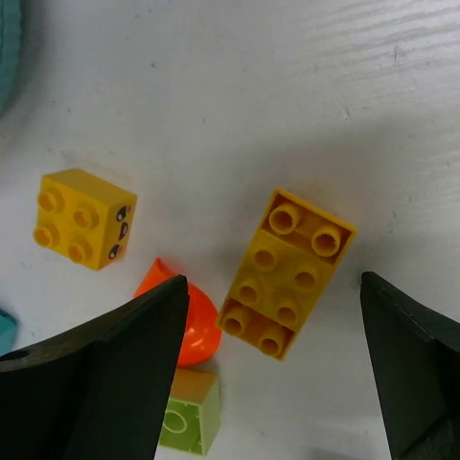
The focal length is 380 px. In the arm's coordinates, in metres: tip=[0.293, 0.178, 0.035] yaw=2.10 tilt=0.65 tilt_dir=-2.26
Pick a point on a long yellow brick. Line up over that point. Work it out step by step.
Long yellow brick: pixel (284, 273)
Spot straight below the gripper: (274, 281)
Error right in the picture ≈ 0.007 m
Error up in the picture ≈ 0.008 m
Picture right, in the arm's axes = (cos(yaw), sin(yaw)) = (cos(2.10), sin(2.10)) = (-0.505, 0.863)
Picture up, in the arm's axes = (-sin(yaw), cos(yaw)) = (-0.863, -0.505)
Move = error right × picture right + error up × picture up = 0.007 × (-0.505, 0.863) + 0.008 × (-0.863, -0.505) = (-0.010, 0.002) m
Target = tip + move = (0.293, 0.178) + (-0.010, 0.002) = (0.283, 0.180) m
Distance to move = √((-0.010)² + 0.002²) = 0.010 m
Lined up already (within 0.02 m)? 0.010 < 0.02, so yes
